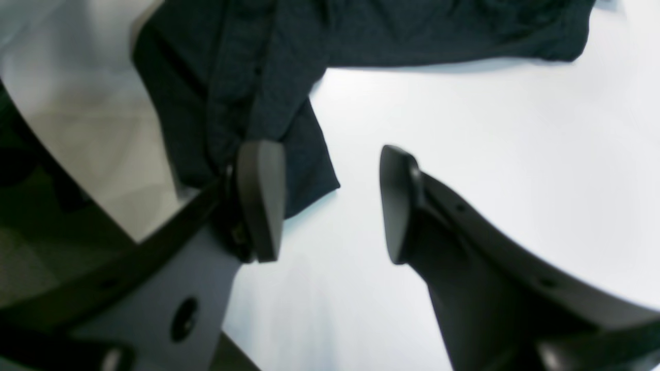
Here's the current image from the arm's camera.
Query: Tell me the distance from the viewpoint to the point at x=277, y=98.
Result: approximately 17.5 centimeters
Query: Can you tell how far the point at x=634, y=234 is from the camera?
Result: approximately 21.1 centimeters
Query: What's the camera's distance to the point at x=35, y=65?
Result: approximately 15.9 centimeters
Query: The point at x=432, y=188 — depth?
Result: approximately 8.4 centimeters
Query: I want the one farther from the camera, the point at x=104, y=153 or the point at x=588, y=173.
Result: the point at x=588, y=173
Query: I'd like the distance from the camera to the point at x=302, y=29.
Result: approximately 18.7 centimeters
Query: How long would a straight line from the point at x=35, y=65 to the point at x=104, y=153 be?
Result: approximately 6.6 centimeters
